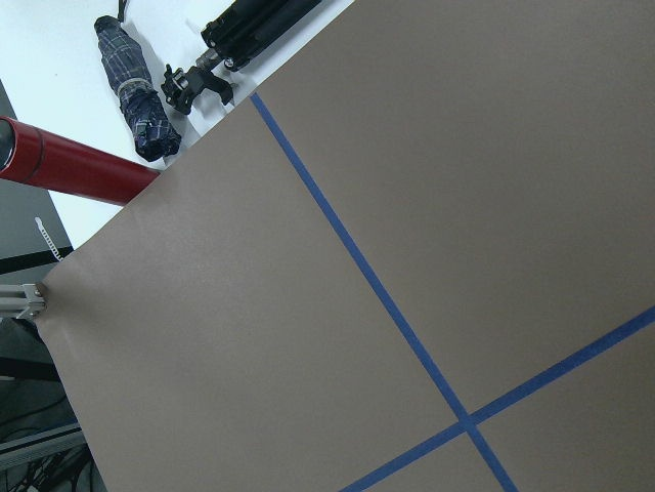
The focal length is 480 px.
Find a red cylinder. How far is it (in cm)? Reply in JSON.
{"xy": [71, 169], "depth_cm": 54.8}
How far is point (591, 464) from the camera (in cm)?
38.3
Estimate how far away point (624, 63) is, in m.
0.40
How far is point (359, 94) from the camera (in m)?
0.48
